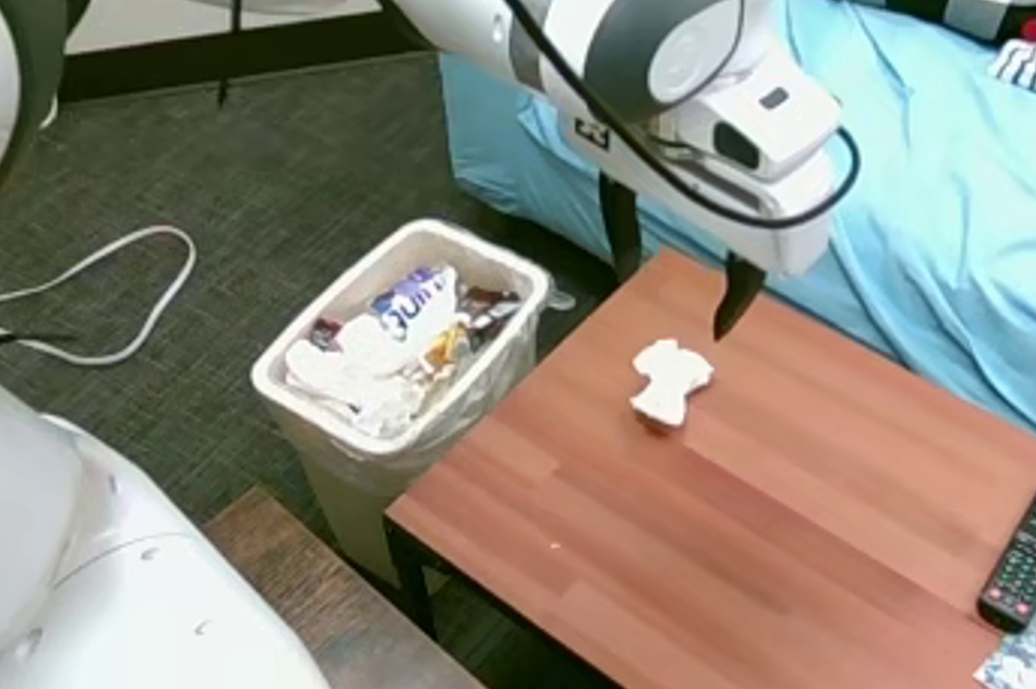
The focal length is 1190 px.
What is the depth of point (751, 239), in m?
0.72
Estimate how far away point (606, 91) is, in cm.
56.8
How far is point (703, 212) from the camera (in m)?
0.74
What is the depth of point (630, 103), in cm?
57.7
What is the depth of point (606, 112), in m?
0.58
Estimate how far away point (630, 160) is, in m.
0.77
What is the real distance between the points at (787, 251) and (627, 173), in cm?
13.0
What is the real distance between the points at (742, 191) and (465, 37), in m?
0.20
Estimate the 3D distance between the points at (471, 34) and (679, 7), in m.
0.11
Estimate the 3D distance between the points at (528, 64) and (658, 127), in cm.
12.7
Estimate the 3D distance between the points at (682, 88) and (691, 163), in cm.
14.3
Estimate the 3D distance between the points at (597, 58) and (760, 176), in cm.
15.6
